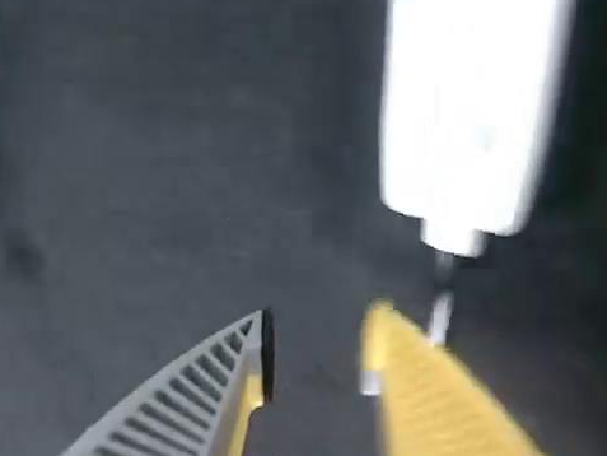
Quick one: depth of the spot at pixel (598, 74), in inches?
The camera is 4.7 inches from the spot at pixel (598, 74).
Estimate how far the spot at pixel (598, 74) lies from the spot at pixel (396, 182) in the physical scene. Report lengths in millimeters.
Straight line: 46 millimeters.
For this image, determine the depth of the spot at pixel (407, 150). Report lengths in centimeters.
Roughly 12.3 centimeters.
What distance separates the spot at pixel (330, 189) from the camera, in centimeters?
15.3 centimeters from the camera.
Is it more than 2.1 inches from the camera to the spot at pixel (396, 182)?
yes
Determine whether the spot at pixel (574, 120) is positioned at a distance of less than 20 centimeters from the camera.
yes
